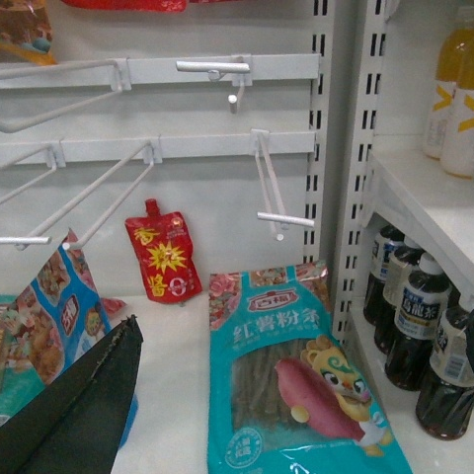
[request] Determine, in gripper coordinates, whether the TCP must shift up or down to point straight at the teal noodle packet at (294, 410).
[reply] Down.
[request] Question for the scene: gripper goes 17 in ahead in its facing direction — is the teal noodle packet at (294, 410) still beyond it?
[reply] No.
